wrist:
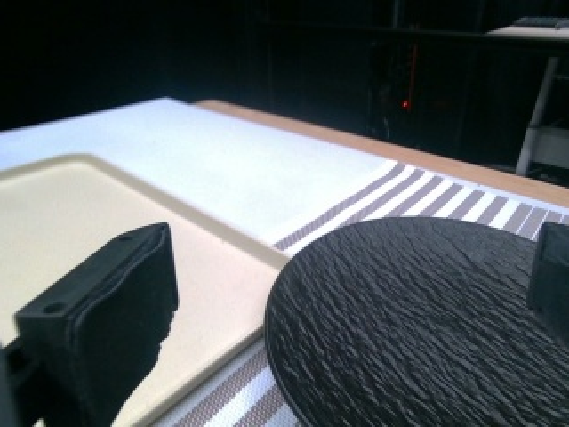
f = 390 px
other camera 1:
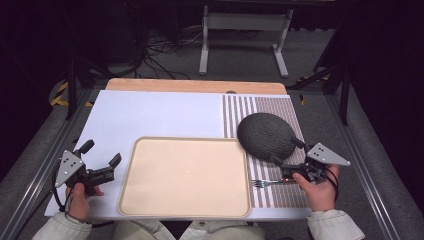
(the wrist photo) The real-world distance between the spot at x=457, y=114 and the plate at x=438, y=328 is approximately 168.0 centimeters.
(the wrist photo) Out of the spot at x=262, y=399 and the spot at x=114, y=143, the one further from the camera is the spot at x=114, y=143.
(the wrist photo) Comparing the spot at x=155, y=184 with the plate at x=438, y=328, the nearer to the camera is the plate at x=438, y=328.
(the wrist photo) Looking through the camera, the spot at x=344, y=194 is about 39.2 centimeters away.
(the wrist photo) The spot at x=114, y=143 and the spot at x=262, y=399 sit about 44.9 centimeters from each other.
